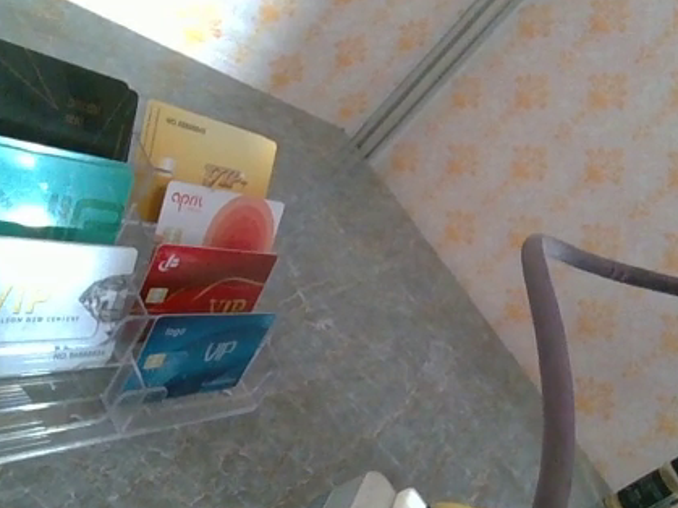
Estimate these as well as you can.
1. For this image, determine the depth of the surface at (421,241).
0.829 metres
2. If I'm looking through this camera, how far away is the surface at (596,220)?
0.780 metres
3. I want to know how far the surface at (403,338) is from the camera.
0.582 metres
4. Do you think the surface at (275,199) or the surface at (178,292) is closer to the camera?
The surface at (178,292)
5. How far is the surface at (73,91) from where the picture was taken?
0.254 metres
